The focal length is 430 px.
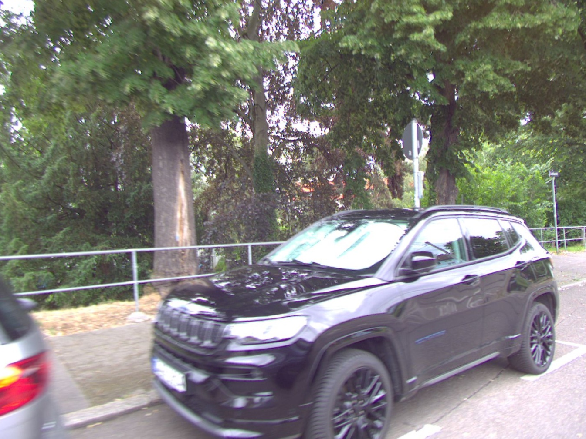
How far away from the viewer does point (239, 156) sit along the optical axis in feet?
52.8

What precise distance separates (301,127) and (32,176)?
1043 cm

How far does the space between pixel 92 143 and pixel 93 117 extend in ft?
5.32

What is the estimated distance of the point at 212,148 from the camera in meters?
17.7

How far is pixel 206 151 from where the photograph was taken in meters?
16.6

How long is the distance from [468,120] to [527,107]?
2040 millimetres

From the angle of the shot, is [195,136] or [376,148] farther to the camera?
[195,136]

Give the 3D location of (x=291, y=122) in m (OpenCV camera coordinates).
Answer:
(-0.09, -3.90, 17.95)

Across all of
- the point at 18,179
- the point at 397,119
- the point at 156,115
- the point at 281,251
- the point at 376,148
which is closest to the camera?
the point at 281,251

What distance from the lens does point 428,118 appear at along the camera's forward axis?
12806mm

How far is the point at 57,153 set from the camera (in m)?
15.4

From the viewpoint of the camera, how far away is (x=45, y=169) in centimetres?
1310

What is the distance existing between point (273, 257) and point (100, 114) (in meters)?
13.6

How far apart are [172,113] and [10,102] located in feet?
21.0

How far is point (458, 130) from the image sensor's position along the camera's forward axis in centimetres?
1184

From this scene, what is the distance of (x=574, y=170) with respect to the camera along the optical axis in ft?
76.4

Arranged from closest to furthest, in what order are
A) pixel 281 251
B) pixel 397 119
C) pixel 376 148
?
pixel 281 251 → pixel 397 119 → pixel 376 148

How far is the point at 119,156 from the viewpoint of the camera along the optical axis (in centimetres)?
1331

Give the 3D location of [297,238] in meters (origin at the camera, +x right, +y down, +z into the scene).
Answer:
(0.04, 0.18, 4.27)

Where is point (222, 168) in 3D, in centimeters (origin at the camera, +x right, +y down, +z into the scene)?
(-302, -210, 1832)

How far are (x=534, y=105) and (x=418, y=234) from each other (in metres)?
10.8

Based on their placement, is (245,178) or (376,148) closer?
(376,148)

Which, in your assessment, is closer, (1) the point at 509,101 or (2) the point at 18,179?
(1) the point at 509,101
